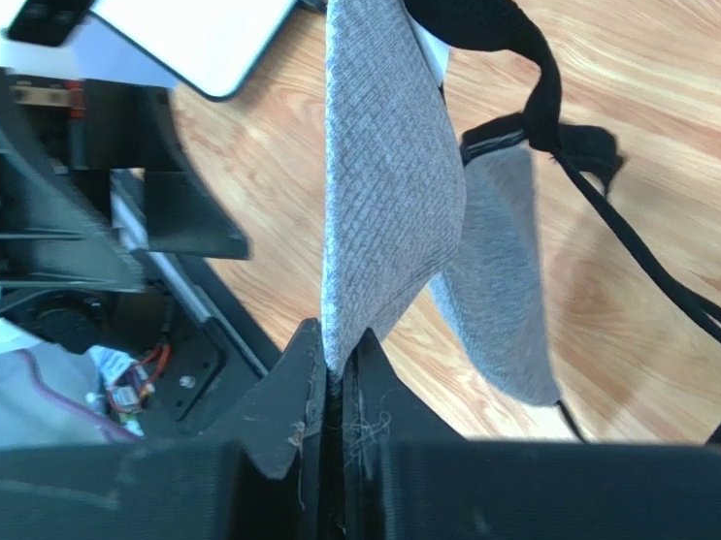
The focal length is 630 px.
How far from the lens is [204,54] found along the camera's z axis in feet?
1.94

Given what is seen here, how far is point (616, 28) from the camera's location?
15.58 inches

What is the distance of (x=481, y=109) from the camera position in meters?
0.44

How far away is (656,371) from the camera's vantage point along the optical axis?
32.1cm

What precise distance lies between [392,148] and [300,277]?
375 mm

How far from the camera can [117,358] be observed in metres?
0.59

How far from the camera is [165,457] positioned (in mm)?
34

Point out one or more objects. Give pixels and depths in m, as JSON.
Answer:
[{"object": "held cup", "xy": [385, 164], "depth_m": 0.123}]

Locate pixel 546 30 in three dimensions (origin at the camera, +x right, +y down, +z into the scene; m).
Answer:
(0.127, -0.164, 0.428)

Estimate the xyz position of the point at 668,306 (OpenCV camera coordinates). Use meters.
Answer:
(0.159, 0.019, 0.327)

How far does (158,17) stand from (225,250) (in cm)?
34.9

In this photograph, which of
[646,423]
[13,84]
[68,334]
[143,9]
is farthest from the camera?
[143,9]

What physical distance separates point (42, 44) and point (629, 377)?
356 mm

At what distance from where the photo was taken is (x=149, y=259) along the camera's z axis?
59.8 cm

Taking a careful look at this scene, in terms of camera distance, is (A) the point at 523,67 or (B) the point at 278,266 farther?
(B) the point at 278,266

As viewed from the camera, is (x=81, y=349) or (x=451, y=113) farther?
(x=81, y=349)

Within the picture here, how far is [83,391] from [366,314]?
581mm

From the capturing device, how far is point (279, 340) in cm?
48.6
